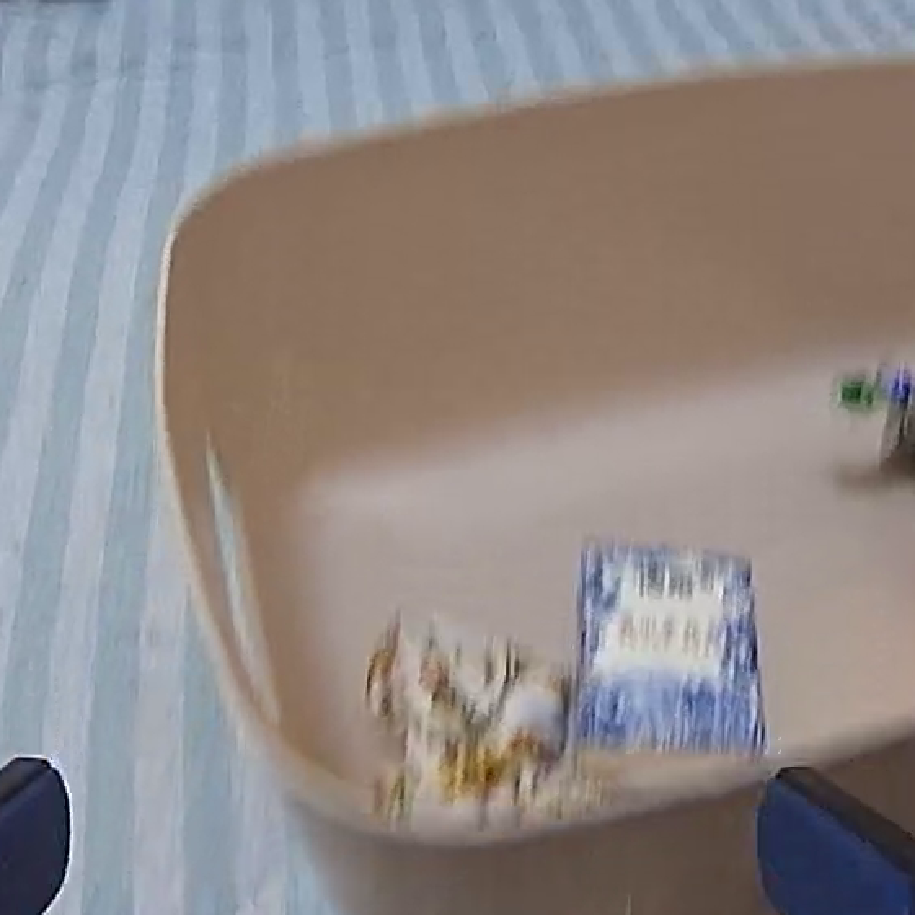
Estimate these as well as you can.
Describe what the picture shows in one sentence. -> A slightly blurry view looks down past two dark gripper fingers into a beige bin holding a blue-and-white item, a crinkled yellow-and-white item and a partly visible object with green and blue parts, all on a blue-and-white striped cloth.
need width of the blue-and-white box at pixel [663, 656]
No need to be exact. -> 0.04 m.
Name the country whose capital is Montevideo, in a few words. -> Uruguay
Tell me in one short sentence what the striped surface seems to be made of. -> It seems to be made of woven fabric.
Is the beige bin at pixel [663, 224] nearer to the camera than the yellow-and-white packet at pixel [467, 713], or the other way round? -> The yellow-and-white packet.
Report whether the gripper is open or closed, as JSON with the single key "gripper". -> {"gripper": "open"}
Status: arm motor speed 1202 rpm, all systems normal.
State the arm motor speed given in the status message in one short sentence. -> The arm motor speed is 1202 rpm.
